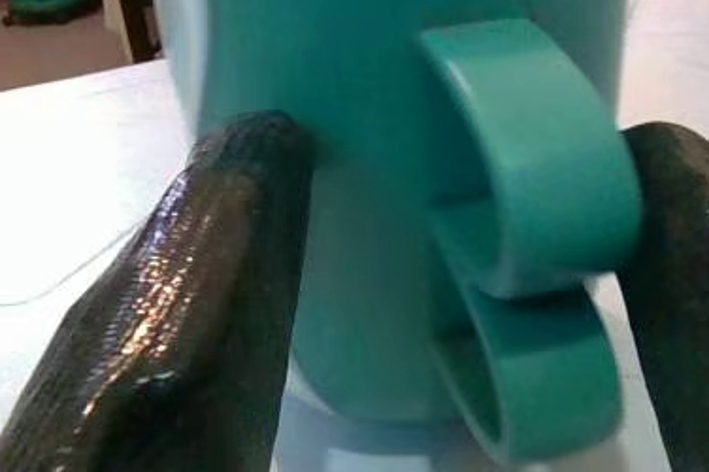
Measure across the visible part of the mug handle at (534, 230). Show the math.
Actual size ≈ 5.1 cm
Opposite edges: (524, 22), (547, 458)
Size in the image = √((547 - 524)² + (458 - 22)²) = 437 px
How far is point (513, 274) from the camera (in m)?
0.076
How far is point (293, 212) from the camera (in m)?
0.098
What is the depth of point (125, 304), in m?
0.063
